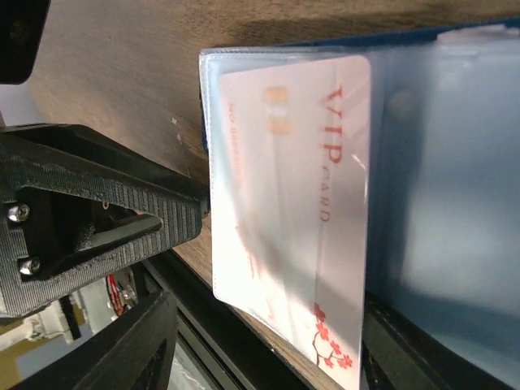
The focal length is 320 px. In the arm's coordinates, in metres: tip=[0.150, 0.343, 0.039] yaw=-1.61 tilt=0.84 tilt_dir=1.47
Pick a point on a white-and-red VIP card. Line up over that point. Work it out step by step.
White-and-red VIP card: pixel (289, 170)
Spot straight below the gripper: (289, 292)
Error right in the picture ≈ -0.002 m
Error up in the picture ≈ 0.041 m
Picture right, in the arm's axes = (cos(yaw), sin(yaw)) = (cos(-1.61), sin(-1.61)) = (-0.039, -0.999)
Picture up, in the arm's axes = (-sin(yaw), cos(yaw)) = (0.999, -0.039)
Move = error right × picture right + error up × picture up = -0.002 × (-0.039, -0.999) + 0.041 × (0.999, -0.039) = (0.041, 0.000) m
New position = tip + move = (0.150, 0.343) + (0.041, 0.000) = (0.191, 0.343) m
Distance to move = √(0.041² + 0.000²) = 0.041 m
Lined up before the move (within 0.02 m)? 0.041 ≥ 0.02, so no
